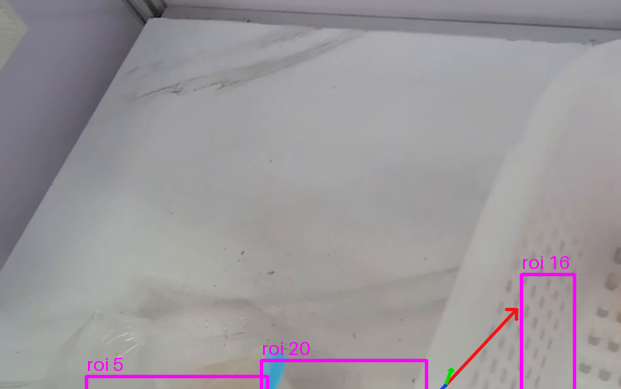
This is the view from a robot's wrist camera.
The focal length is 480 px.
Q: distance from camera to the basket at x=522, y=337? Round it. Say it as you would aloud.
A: twenty-three centimetres
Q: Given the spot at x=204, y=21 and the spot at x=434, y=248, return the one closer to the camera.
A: the spot at x=434, y=248
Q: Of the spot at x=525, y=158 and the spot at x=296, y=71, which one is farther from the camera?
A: the spot at x=296, y=71
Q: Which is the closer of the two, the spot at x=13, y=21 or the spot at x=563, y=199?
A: the spot at x=563, y=199
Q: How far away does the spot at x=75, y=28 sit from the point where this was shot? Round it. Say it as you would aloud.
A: sixty centimetres
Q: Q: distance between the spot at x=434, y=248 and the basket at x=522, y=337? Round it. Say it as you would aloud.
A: eleven centimetres
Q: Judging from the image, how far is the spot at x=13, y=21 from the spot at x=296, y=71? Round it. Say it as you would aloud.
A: twenty-four centimetres
